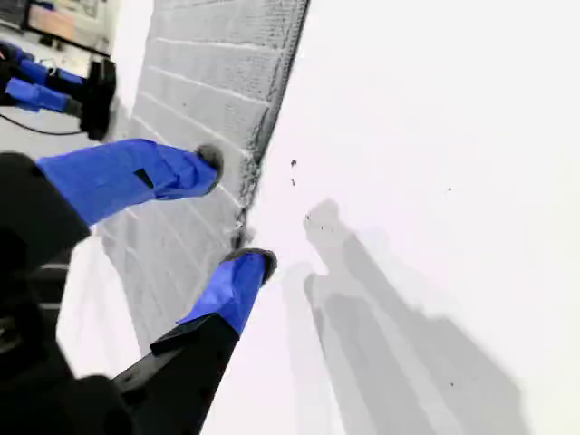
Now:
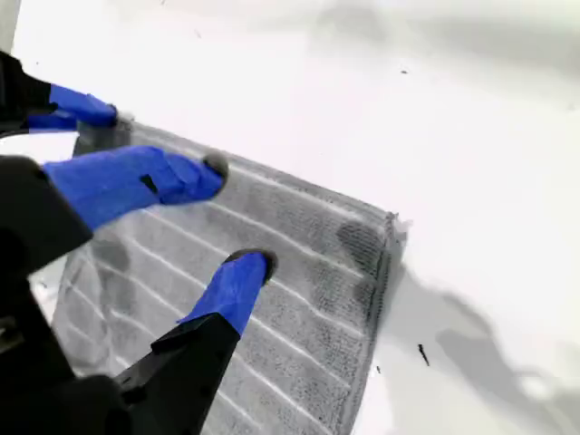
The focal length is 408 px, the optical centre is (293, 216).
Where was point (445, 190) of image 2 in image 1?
out of view
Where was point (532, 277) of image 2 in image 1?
out of view
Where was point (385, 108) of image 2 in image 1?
out of view
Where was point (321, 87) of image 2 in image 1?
out of view
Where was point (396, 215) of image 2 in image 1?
out of view
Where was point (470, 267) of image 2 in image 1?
out of view
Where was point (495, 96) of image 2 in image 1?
out of view
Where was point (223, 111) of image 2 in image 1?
out of view
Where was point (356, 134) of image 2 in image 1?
out of view
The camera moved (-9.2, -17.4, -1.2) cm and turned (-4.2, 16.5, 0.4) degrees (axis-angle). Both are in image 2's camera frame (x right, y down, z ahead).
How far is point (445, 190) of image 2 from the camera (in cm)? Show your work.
Match in image 1: out of view, so can't triangulate
Depth by eye: about 15.7 cm
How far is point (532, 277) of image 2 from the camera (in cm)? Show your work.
Match in image 1: out of view, so can't triangulate
Depth by eye: about 13.9 cm
